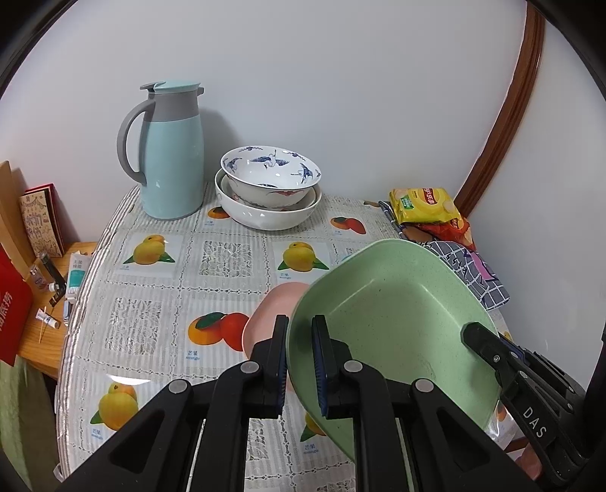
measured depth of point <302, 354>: 0.116 m.
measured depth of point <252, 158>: 0.431 m.
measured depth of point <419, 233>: 0.535 m.
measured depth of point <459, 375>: 0.122 m.
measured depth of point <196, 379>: 0.219 m.
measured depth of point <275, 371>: 0.076 m.
